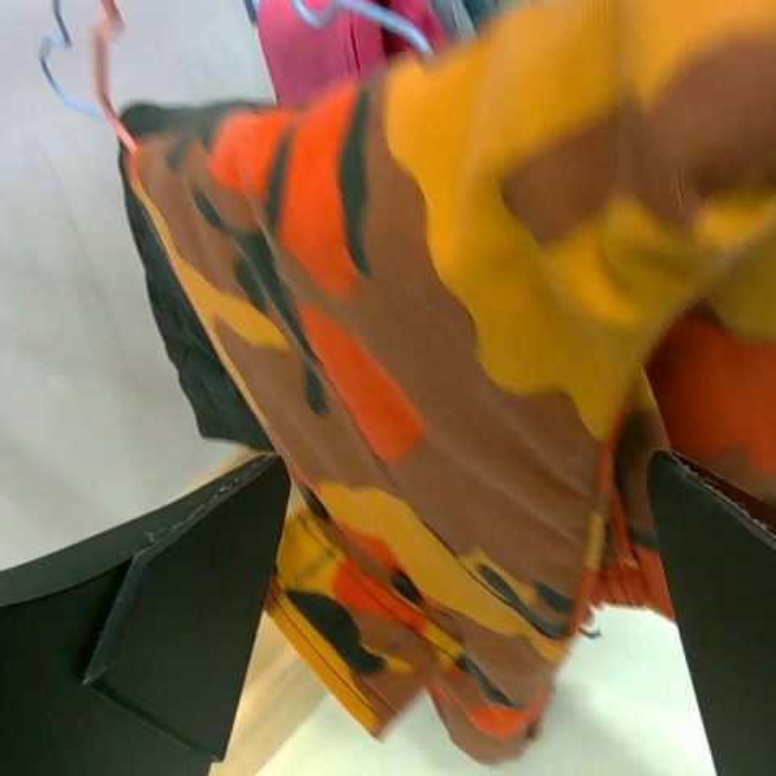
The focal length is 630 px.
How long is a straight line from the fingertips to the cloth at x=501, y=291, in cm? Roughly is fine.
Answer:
5 centimetres
